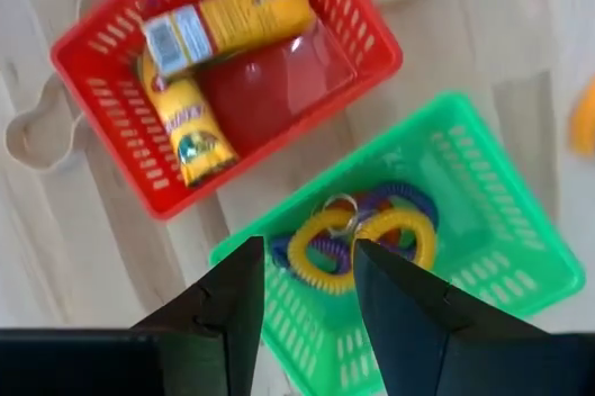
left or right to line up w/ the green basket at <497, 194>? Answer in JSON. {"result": "right"}
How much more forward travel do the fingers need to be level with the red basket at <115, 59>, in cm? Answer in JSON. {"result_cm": 14.1}
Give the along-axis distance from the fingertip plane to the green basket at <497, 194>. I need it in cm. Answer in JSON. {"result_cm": 7.7}
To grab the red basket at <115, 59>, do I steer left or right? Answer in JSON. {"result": "left"}
